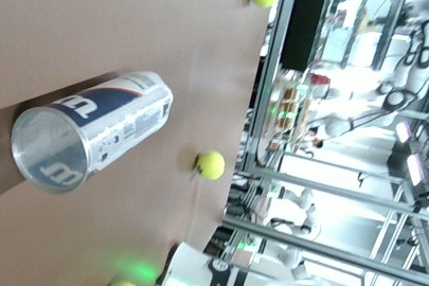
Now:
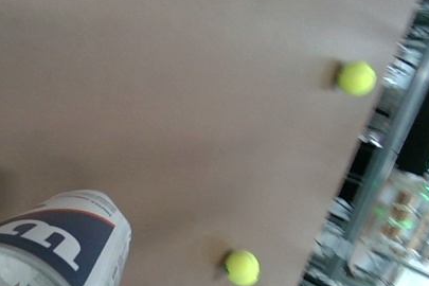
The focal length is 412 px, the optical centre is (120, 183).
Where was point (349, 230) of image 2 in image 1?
[251, 132]
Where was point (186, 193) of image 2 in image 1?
[178, 106]
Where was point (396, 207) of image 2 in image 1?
[285, 102]
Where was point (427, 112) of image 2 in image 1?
[298, 16]
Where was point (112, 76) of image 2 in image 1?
[143, 12]
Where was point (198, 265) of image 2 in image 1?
[183, 168]
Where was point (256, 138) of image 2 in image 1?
[211, 53]
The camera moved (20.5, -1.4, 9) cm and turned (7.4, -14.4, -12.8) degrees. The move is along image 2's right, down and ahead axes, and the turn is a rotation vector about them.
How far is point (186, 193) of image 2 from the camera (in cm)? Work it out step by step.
In image 1: (178, 106)
Lens distortion: small
Without the rotation = (178, 106) rotated by (-7.4, 14.4, 12.8) degrees = (299, 184)
Parallax in x = 299 − 186 = 113 px
Pixels from centre = 299 − 120 = 179 px
Depth = (focal length × move right − pixels from centre × move ahead) ÷ parallax = (412 × 20.5 − 179 × 9) ÷ 113 = (8446 − 1611) ÷ 113 = 6835 ÷ 113 = 60.5 cm
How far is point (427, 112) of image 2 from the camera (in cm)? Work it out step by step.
In image 1: (298, 16)
Lens distortion: small
Without the rotation = (298, 16) rotated by (-7.4, 14.4, 12.8) degrees = (461, 113)
Parallax in x = 461 − 427 = 34 px
Pixels from centre = 461 − 120 = 341 px
Depth = (focal length × move right − pixels from centre × move ahead) ÷ parallax = (412 × 20.5 − 341 × 9) ÷ 34 = (8446 − 3069) ÷ 34 = 5377 ÷ 34 = 158.1 cm
